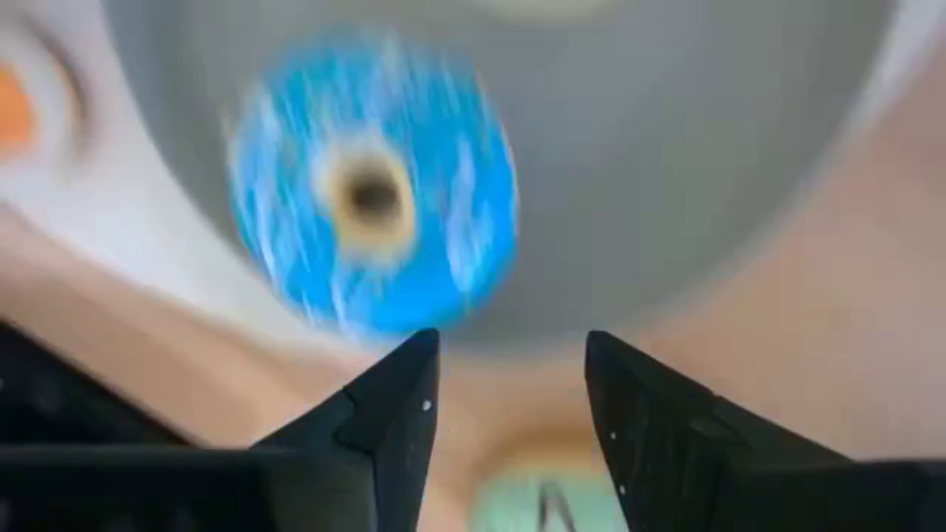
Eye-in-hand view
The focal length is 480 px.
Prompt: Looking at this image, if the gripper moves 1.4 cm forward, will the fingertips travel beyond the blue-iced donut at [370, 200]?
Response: No

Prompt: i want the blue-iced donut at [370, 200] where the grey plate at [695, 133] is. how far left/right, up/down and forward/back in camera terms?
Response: Right 9.0 cm / up 2.0 cm / forward 0.6 cm

